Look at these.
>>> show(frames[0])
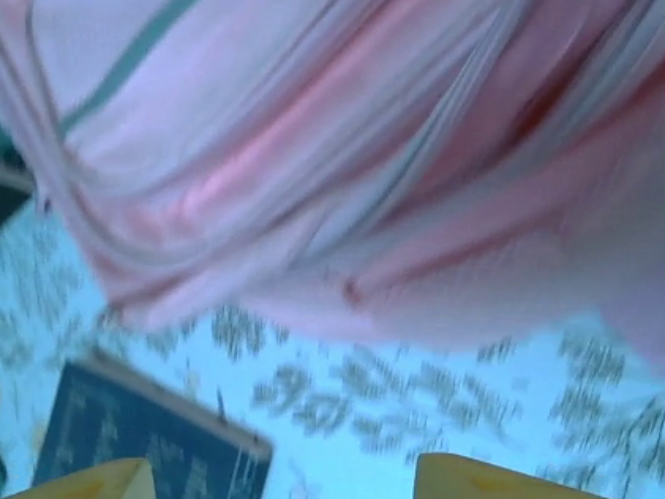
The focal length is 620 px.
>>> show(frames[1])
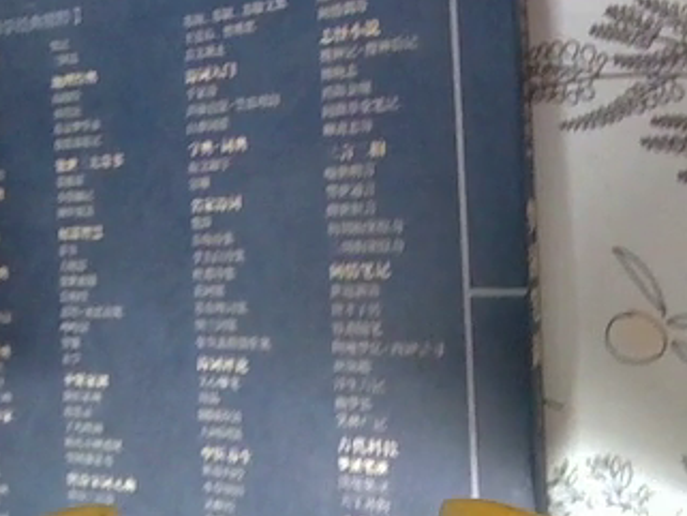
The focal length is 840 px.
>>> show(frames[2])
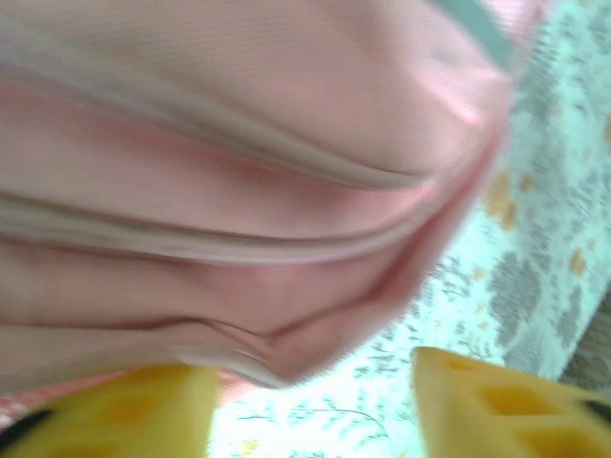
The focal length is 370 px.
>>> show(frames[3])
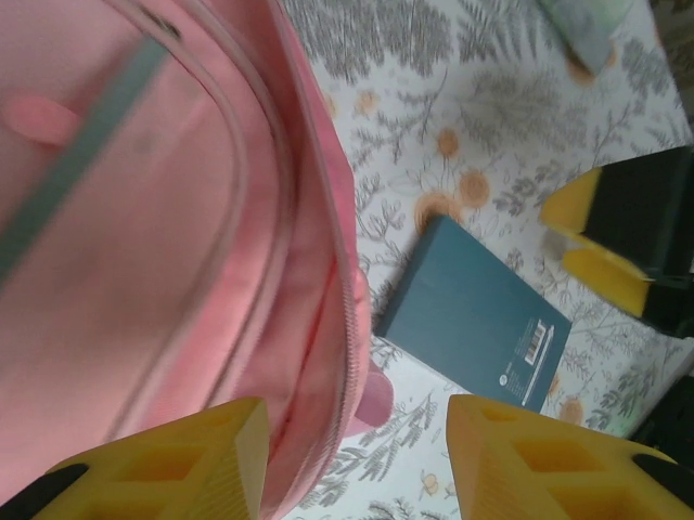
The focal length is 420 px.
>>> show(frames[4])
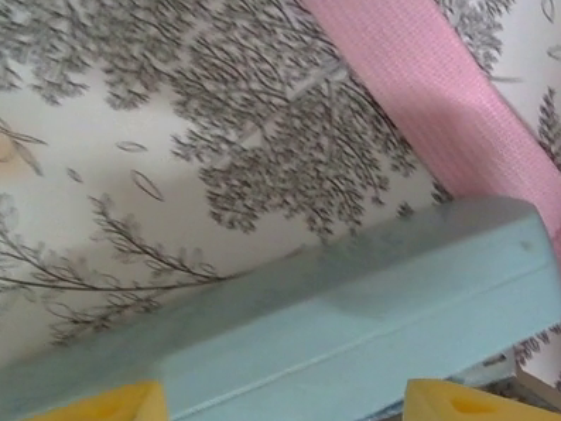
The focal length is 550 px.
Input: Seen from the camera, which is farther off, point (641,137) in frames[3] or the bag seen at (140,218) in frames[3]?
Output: Point (641,137) in frames[3] is the more distant one.
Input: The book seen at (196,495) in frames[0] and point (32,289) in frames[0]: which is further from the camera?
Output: That would be point (32,289) in frames[0].
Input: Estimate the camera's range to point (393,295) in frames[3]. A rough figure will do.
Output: That's 11 inches.
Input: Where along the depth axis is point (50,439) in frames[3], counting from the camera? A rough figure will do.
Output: It's roughly 5 inches from the lens.
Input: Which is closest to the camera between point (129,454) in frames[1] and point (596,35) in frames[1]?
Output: It looks like point (596,35) in frames[1] is nearer.
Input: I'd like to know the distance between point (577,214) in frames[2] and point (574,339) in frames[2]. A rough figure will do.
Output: About 11 inches apart.
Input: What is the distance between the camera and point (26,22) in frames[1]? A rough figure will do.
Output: 7 inches or so.
